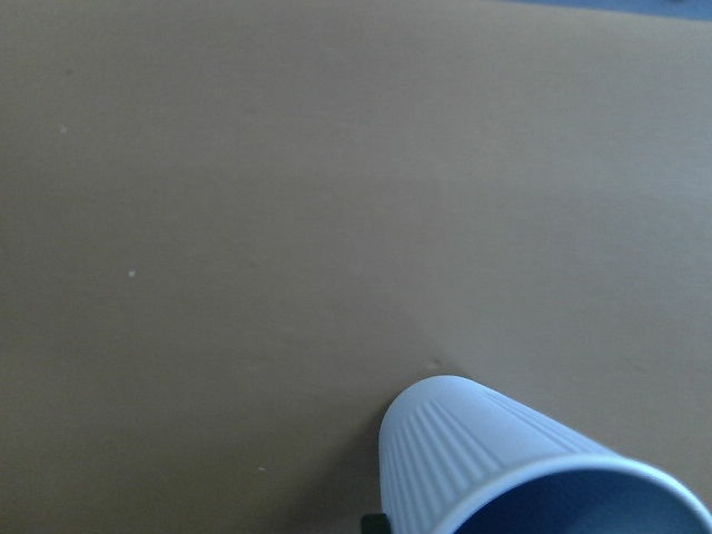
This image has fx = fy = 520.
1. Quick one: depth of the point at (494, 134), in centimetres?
22.1cm
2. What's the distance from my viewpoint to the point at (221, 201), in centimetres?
21.5cm
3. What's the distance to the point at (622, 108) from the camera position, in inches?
8.8in
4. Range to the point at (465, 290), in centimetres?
22.4cm
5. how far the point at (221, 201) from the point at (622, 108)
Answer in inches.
6.9in
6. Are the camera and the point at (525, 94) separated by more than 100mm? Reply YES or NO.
YES
